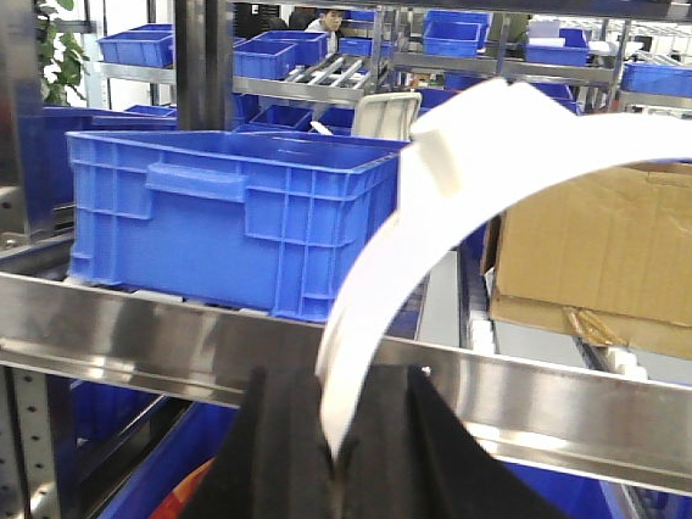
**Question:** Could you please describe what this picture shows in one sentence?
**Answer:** A dark gripper holds up a curved white strip in front of metal-framed racks or conveyors carrying blue plastic crates and a brown cardboard box, with a person partly visible in the background.

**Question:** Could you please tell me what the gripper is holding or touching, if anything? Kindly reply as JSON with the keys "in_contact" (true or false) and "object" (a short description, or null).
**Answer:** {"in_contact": true, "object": "curved white strip"}

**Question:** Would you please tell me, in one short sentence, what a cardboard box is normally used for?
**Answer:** It is normally used for packing, storing or shipping goods.

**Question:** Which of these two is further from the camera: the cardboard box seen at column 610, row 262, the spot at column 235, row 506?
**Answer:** cardboard box seen at column 610, row 262

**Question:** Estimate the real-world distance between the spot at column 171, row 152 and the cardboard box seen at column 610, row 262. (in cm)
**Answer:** 49.7

